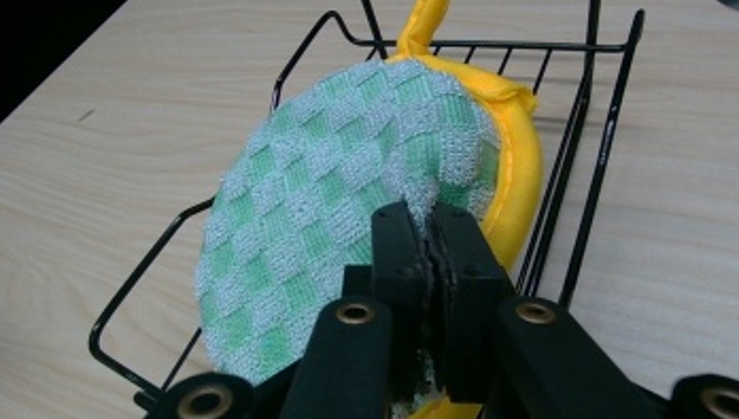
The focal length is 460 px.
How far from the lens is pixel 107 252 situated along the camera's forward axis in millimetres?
273

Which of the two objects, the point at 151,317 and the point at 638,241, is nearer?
the point at 638,241

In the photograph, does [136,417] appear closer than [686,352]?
No

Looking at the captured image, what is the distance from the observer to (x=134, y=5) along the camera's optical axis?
48.6 cm

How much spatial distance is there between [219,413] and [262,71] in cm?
30.9

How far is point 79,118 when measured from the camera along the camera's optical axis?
38.1 cm

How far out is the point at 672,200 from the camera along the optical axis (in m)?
0.18

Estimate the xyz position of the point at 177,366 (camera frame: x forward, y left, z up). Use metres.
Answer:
(0.209, 0.087, -0.071)

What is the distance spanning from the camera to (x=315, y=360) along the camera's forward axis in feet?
0.20

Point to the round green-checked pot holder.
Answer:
(353, 222)

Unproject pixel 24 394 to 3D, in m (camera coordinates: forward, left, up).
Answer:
(0.231, 0.172, -0.092)

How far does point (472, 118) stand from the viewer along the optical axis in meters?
0.10

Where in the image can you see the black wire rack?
(591, 158)

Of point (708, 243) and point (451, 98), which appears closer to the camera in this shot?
point (451, 98)

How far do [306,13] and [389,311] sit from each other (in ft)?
1.11

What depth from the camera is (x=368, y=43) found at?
247 millimetres

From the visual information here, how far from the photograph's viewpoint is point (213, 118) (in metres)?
0.32

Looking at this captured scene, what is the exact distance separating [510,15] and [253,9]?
0.22 m

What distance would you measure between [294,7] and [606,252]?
304 mm
